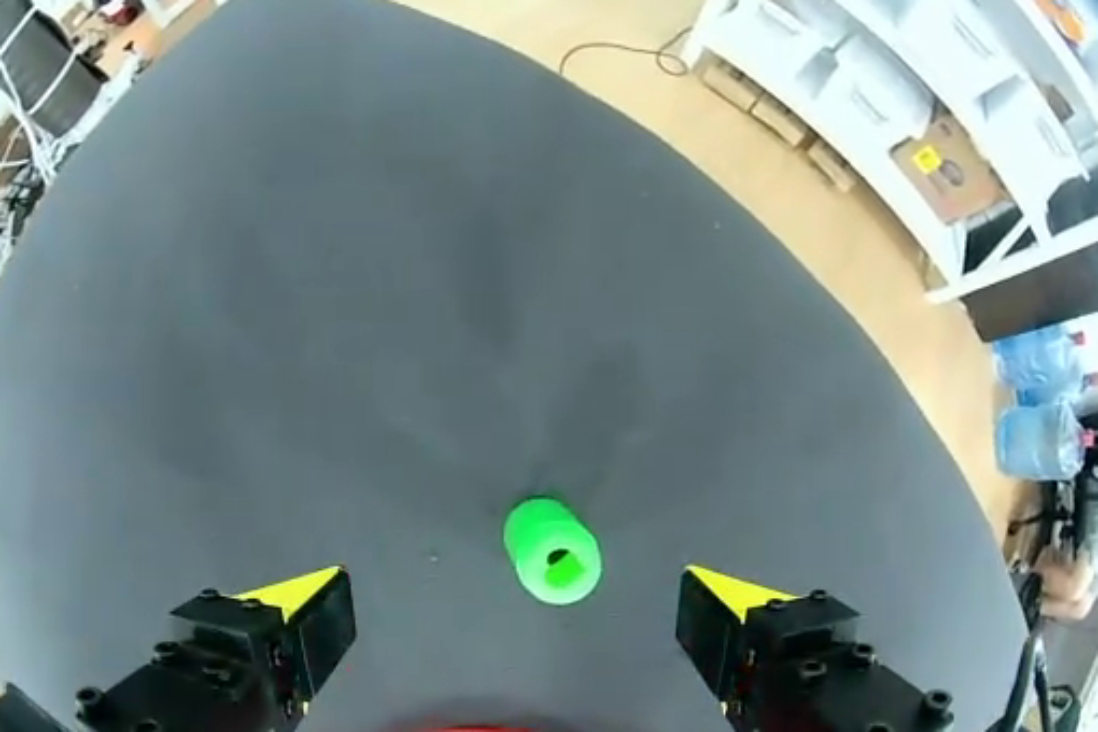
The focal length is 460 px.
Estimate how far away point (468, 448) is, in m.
0.170
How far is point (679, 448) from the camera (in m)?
0.176
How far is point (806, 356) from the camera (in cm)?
18.3
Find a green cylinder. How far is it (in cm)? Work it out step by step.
Location: (554, 554)
Endpoints: (521, 581), (579, 523)
Size in pixels = √((579 − 521)² + (581 − 523)²) = 82 px
Actual size ≈ 2.3 cm
Depth = focal length × actual size ÷ size in pixels = 460 × 2.3 ÷ 82 = 12.9 cm
